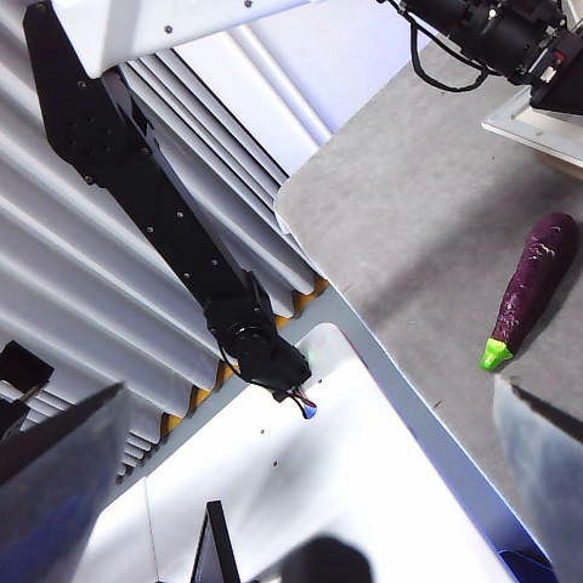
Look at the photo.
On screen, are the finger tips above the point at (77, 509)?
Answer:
Yes
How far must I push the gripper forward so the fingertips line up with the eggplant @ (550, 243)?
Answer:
37.5 cm
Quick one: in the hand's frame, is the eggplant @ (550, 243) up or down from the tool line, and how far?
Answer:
Down by 7.2 cm
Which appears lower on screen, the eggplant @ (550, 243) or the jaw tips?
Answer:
The jaw tips
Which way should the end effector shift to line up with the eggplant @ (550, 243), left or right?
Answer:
Right
